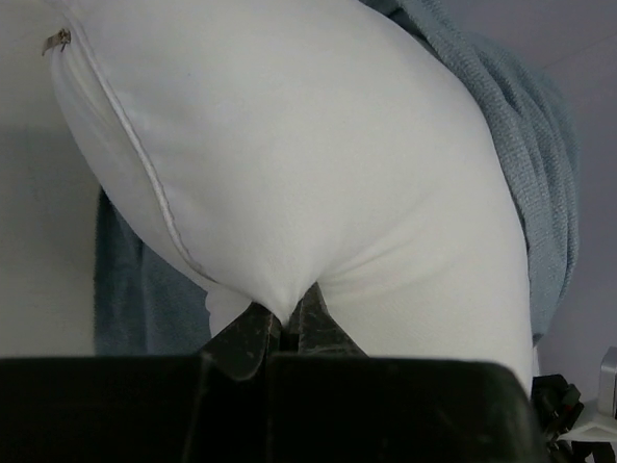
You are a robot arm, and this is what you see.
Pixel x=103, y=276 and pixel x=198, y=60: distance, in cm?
27.5

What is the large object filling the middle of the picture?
It is a white pillow or cushion with a zipper.

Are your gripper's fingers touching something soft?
Yes, your gripper's fingers are pinching soft fabric.

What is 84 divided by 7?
84 divided by 7 is 12.

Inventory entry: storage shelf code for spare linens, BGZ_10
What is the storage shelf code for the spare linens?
The storage shelf code for the spare linens is BGZ_10.

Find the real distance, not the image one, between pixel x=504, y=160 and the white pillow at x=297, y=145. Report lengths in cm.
13.6

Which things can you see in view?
I can see a white zippered pillow, blue-grey fabric, the dark gripper fingers, a pale surface, and some black and white hardware at the lower right.

